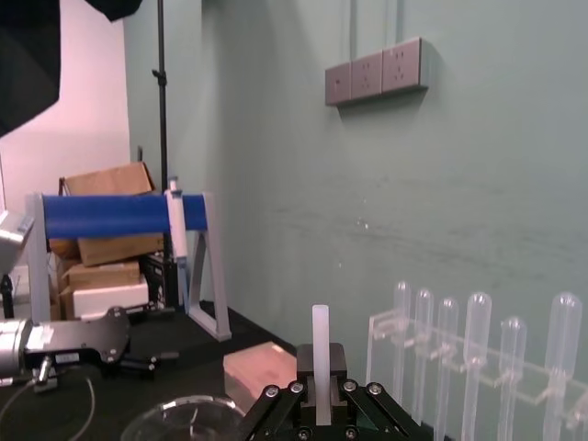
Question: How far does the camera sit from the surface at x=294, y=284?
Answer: 109.6 cm

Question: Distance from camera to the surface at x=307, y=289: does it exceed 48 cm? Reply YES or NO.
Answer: YES

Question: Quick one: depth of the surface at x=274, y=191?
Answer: 114.2 cm

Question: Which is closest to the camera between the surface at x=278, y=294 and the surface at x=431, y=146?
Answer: the surface at x=431, y=146

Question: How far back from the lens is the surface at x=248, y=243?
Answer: 129.4 cm

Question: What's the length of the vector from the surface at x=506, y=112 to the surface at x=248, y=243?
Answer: 90.7 cm

